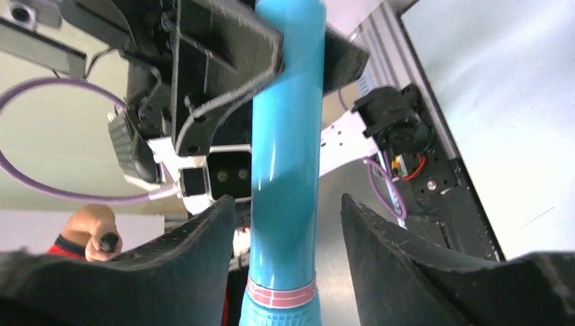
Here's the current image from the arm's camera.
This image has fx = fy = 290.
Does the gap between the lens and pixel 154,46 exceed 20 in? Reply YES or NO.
NO.
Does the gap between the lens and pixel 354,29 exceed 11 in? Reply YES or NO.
YES.
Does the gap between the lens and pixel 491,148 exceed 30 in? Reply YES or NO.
NO.
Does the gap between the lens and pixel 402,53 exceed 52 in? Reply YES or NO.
NO.
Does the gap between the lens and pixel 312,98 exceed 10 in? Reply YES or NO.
NO.
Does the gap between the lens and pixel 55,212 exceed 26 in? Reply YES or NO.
YES.
